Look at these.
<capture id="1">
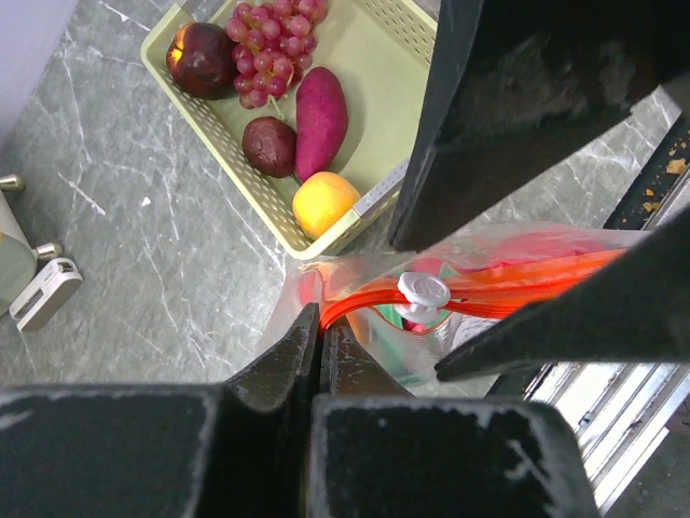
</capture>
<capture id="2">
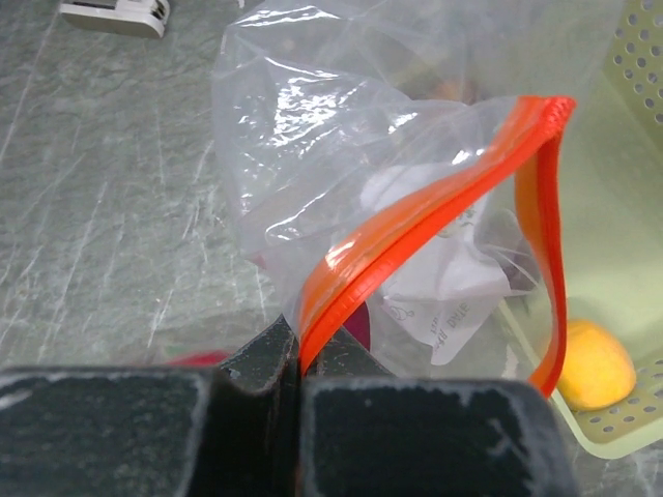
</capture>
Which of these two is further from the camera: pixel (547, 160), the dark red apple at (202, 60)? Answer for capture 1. the dark red apple at (202, 60)
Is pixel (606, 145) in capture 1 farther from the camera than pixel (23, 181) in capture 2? no
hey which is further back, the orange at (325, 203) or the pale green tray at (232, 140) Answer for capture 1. the pale green tray
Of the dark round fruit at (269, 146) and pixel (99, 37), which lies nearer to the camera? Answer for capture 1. the dark round fruit at (269, 146)
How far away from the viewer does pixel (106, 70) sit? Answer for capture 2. 16.3 in
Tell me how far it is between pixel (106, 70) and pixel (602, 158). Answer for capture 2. 19.0 in
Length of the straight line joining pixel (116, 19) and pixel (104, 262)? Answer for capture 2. 9.4 in
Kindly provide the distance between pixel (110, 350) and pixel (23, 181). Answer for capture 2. 7.9 in
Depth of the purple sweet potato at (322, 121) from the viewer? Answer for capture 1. 15.6 in
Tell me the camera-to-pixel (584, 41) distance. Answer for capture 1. 3.2 in
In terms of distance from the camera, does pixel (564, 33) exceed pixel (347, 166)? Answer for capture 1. no
